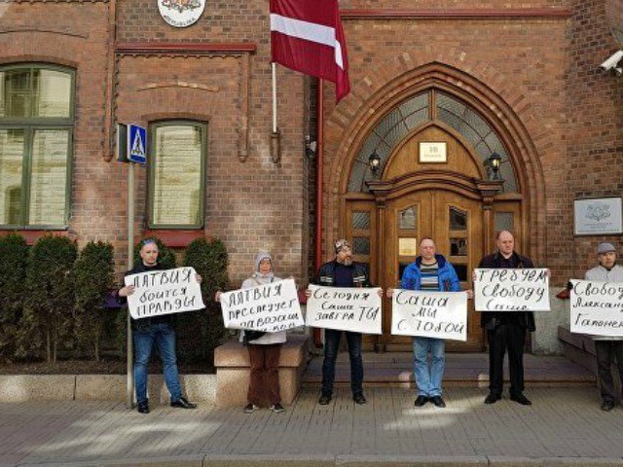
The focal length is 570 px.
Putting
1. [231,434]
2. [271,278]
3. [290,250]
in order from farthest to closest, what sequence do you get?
[290,250]
[271,278]
[231,434]

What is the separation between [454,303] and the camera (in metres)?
6.27

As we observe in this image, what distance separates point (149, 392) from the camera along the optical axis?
6.83 m

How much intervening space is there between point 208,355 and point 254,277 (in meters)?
1.68

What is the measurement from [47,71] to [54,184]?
170 centimetres

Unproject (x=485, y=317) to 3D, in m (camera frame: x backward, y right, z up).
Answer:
(-6.28, 1.98, -0.96)

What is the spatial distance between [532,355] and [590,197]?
263 centimetres

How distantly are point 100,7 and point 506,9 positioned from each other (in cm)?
621

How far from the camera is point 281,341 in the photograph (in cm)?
635

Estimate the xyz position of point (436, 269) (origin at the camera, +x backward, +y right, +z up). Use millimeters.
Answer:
(-6445, 1451, -412)

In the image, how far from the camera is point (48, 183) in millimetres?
8873

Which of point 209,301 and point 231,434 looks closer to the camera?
point 231,434

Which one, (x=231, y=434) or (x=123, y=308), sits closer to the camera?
(x=231, y=434)

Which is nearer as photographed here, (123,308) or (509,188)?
(123,308)

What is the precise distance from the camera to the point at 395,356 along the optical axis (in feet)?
28.1

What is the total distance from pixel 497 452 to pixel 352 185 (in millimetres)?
5416

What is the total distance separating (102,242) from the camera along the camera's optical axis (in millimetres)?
7808

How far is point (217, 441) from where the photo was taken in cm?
530

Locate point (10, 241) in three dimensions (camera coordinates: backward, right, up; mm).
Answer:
(-7672, -3759, -104)

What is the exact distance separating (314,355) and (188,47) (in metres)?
4.88

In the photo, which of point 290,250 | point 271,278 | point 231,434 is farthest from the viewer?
point 290,250

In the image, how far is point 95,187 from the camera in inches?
335

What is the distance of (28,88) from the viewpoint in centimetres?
903
